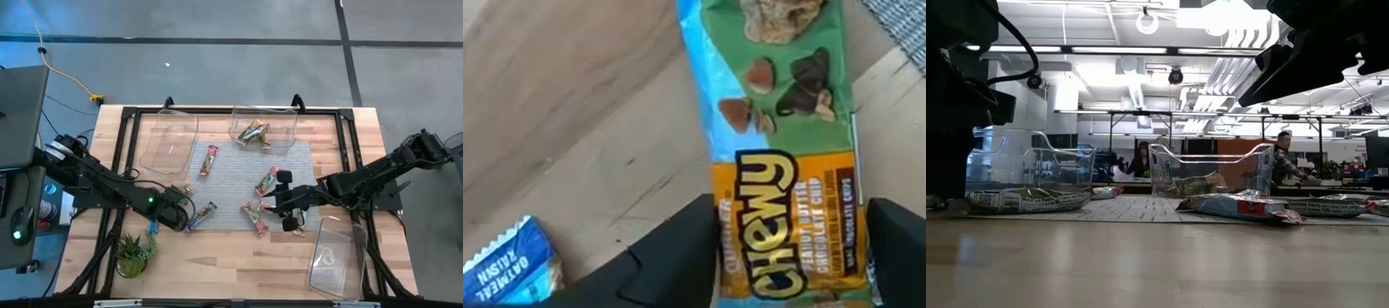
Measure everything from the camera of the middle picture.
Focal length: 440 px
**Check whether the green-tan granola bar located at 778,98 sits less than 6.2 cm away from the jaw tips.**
Yes.

